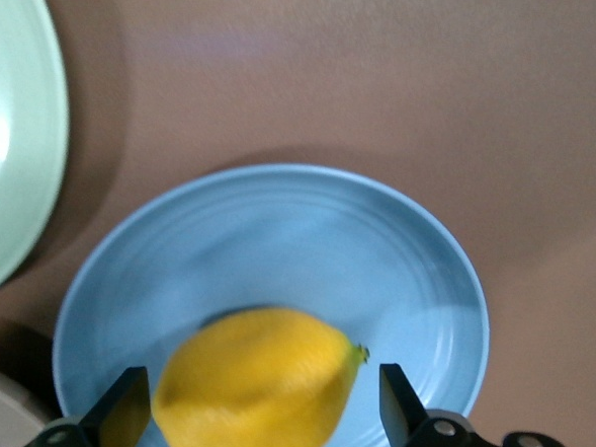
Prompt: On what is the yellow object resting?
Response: The yellow object is resting on a blue plate.

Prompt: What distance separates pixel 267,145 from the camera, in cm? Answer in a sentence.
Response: Seen from the camera, pixel 267,145 lies at a depth of 17.4 centimetres.

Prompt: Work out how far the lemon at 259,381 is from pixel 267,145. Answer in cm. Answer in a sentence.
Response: In the real scene, the lemon at 259,381 and pixel 267,145 are separated by 9.9 centimetres, point to point.

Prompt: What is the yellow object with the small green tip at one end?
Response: A lemon

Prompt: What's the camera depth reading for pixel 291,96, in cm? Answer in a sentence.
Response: Looking through the camera, pixel 291,96 is about 16.8 centimetres away.

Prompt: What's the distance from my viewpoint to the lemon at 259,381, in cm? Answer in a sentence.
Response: In camera coordinates, the lemon at 259,381 has a depth of 15.6 centimetres.

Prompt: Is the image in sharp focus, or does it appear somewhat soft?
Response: The image appears somewhat soft and slightly blurred.

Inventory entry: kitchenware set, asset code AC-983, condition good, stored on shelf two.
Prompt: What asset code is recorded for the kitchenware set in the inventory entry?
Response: The asset code recorded for the kitchenware set is AC-983.

